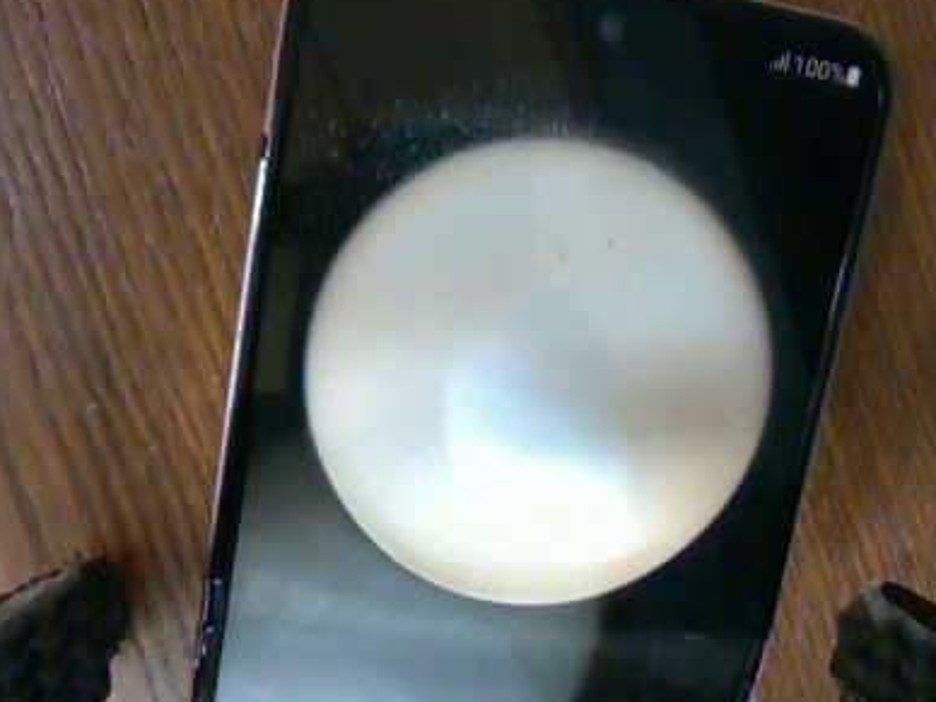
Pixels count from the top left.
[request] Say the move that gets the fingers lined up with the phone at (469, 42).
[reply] 0.2 centimeters left; 6.4 centimeters up.
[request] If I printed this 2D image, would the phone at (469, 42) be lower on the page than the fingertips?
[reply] No.
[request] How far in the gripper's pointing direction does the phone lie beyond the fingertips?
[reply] 2.5 centimeters.
